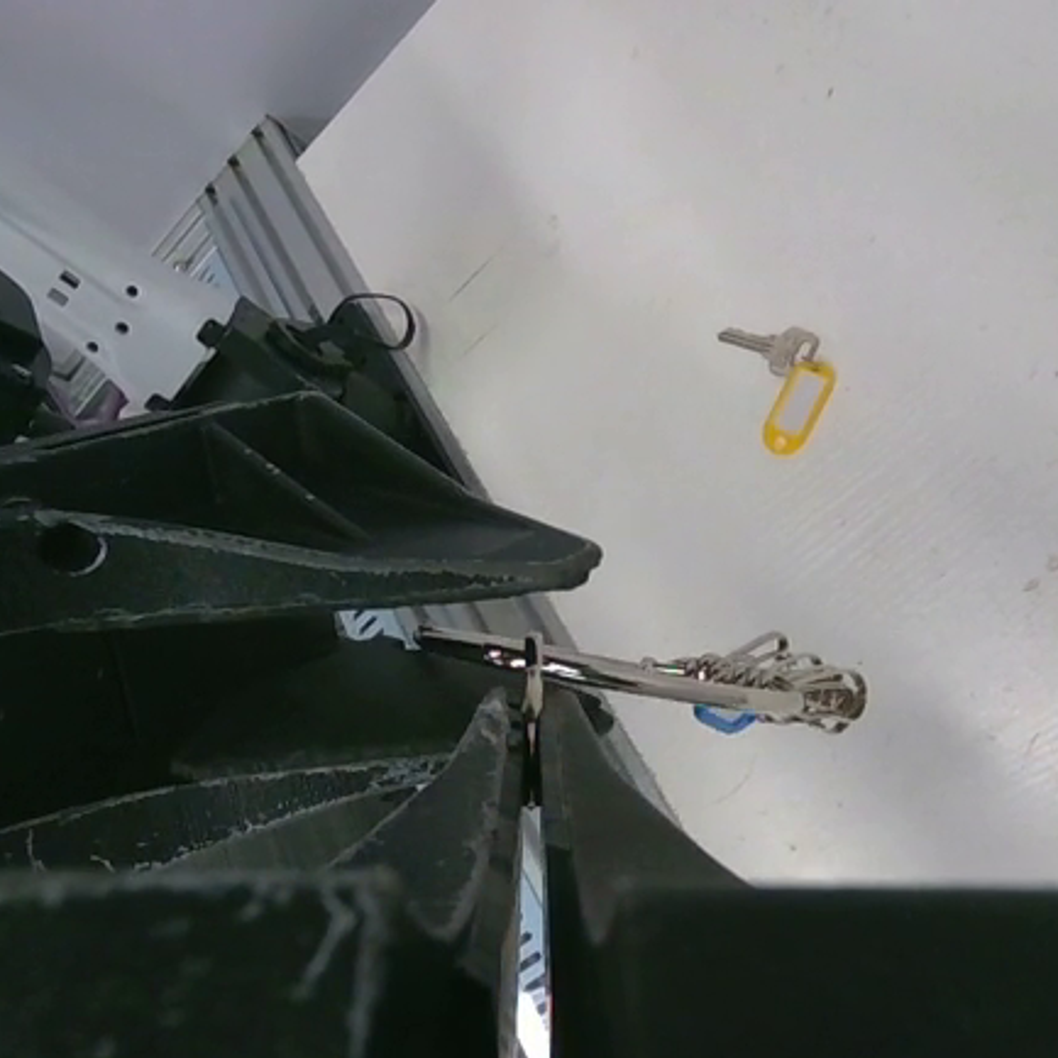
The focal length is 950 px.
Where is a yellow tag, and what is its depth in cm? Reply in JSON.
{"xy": [780, 441], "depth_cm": 46.2}
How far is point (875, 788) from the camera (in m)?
0.411
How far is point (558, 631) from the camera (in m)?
0.509
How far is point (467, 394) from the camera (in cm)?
57.1
